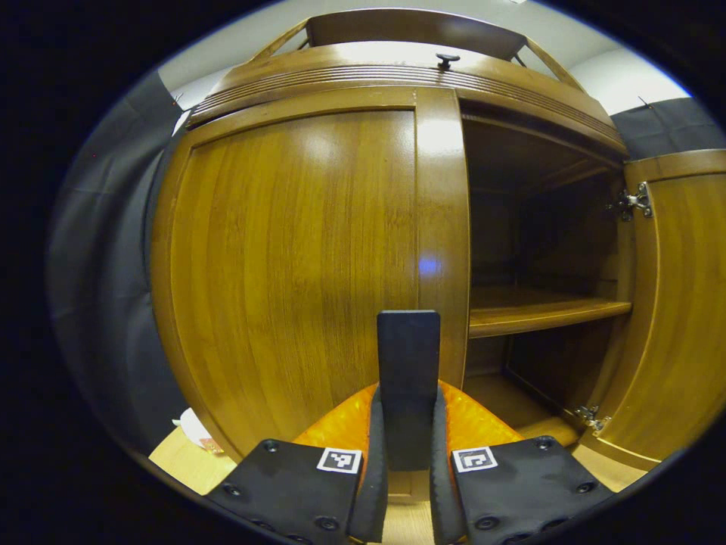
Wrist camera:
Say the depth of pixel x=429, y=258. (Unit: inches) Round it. 5 in
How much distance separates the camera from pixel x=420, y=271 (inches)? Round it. 5 in
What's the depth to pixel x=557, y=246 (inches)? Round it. 12 in
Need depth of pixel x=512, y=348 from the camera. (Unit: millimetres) 481 mm
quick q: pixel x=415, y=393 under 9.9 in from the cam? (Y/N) Y
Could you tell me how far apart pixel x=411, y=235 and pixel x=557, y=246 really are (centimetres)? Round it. 34 cm
